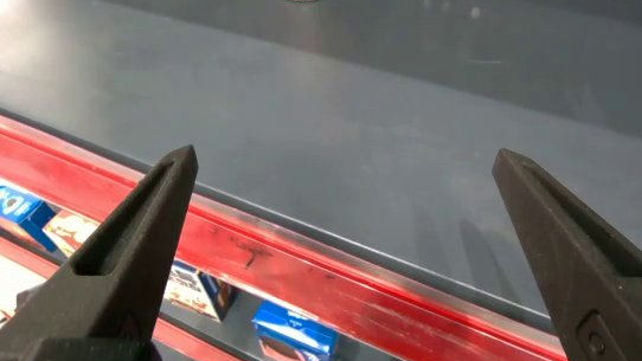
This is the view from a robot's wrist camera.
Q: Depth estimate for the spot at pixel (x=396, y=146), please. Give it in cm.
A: 23.6
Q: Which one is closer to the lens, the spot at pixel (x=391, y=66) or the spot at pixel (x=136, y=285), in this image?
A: spot at pixel (x=136, y=285)
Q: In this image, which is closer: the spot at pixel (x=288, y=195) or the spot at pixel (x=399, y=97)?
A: spot at pixel (x=288, y=195)
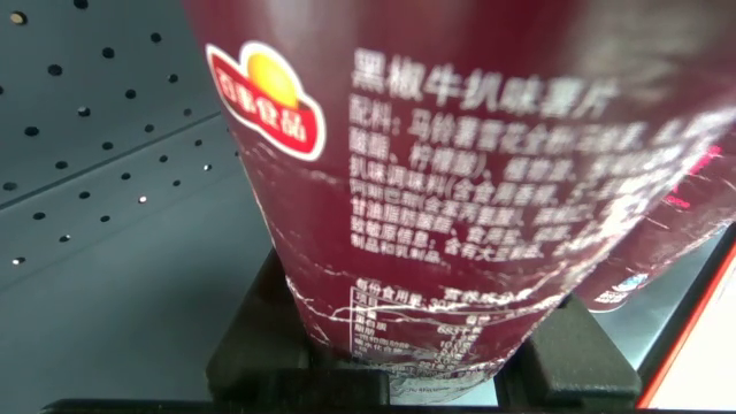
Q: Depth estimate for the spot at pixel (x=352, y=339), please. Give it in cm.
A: 6.9
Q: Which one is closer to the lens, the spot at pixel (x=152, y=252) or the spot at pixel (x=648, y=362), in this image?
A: spot at pixel (x=648, y=362)
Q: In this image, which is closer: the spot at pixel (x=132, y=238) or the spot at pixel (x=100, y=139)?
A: spot at pixel (x=100, y=139)
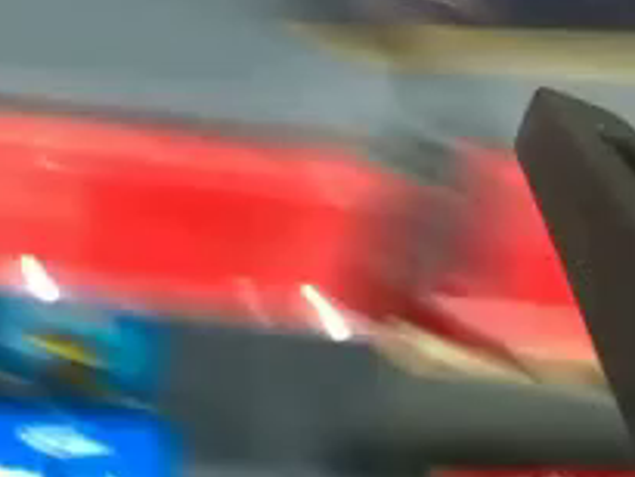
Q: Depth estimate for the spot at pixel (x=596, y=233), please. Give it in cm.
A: 11.7
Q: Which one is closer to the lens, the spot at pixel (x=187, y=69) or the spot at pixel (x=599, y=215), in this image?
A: spot at pixel (x=599, y=215)
